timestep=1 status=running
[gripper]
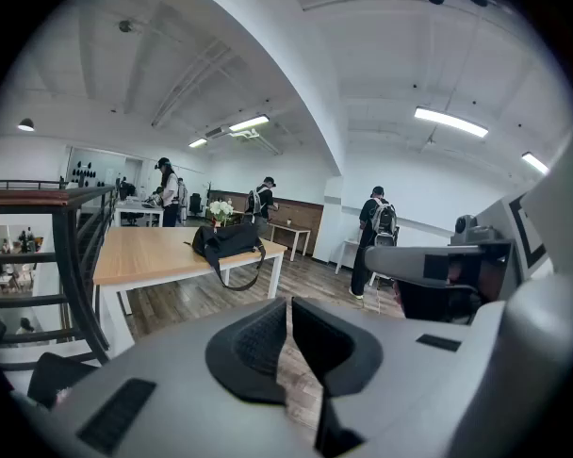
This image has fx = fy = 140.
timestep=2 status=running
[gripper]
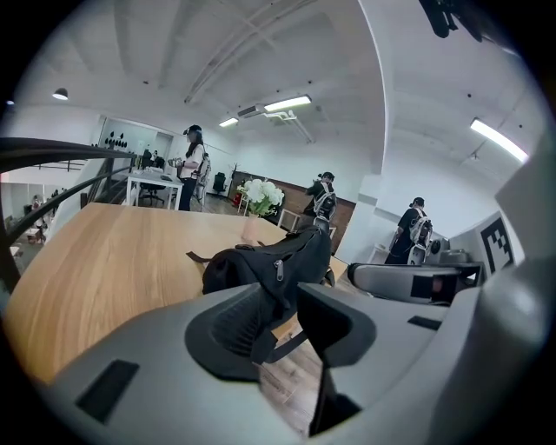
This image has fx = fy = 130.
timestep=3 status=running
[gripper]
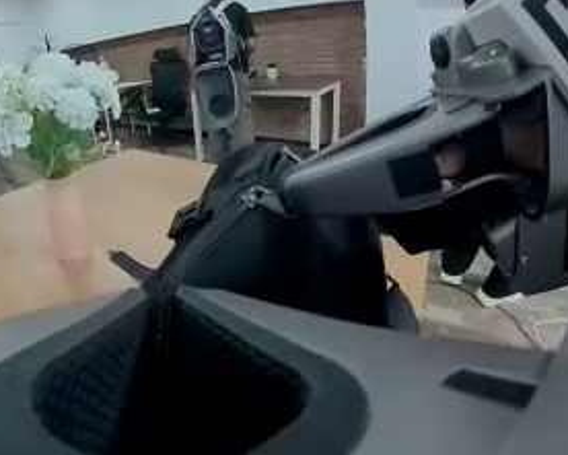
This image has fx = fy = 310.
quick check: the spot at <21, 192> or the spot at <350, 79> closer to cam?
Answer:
The spot at <21, 192>
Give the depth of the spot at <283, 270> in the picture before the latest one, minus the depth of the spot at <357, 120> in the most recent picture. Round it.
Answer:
-2.7 metres
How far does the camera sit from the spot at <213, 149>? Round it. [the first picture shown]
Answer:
Around 5.1 metres
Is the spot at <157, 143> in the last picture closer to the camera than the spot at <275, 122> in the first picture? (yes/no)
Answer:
No
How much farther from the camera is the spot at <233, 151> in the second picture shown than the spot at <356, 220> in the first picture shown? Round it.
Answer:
2.3 metres
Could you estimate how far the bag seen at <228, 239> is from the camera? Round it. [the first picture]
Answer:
Around 0.8 metres
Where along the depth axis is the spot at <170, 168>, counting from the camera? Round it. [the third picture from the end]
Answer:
Around 1.8 metres
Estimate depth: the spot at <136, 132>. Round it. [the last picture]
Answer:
Around 3.7 metres
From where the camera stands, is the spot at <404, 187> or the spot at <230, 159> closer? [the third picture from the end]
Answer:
The spot at <404, 187>
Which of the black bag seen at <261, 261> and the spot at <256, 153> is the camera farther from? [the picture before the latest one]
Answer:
The spot at <256, 153>
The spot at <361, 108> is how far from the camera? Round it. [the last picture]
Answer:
Around 2.9 metres
